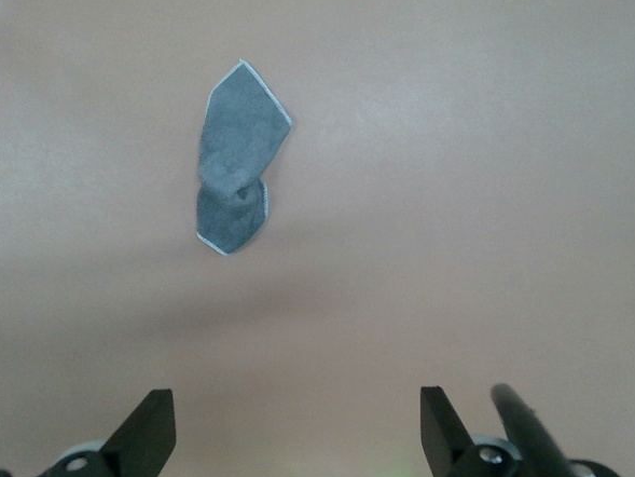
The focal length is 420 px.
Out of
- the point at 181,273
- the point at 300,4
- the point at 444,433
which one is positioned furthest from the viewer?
the point at 181,273

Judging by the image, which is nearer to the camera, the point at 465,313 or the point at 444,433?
the point at 444,433

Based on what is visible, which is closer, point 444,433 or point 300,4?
point 444,433

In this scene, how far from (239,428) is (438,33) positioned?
0.667m

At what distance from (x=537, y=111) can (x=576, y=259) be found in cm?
22.8

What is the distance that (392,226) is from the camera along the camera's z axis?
0.615 m

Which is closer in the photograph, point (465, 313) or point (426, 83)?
point (426, 83)

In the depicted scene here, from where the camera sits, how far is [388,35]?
0.569 metres

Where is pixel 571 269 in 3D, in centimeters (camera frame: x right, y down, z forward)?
(38.6, 4.7, 62.0)

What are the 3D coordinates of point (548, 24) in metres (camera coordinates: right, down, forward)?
(0.316, -0.294, 0.561)

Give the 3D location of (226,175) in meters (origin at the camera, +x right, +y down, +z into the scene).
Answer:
(-0.125, -0.087, 0.579)

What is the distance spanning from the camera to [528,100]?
1.901 ft

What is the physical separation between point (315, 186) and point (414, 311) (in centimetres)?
24.3

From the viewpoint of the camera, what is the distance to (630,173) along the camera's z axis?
0.593 meters

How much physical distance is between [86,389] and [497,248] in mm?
679

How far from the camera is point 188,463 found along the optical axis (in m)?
0.688

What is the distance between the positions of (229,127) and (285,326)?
0.306 meters

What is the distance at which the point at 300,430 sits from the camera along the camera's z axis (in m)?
0.675

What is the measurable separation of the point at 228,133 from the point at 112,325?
0.347 meters

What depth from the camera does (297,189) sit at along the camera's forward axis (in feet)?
2.001

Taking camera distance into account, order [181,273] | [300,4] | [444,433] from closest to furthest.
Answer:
[444,433] < [300,4] < [181,273]

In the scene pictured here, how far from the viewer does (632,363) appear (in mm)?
644

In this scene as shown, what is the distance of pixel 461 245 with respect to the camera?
2.026 feet
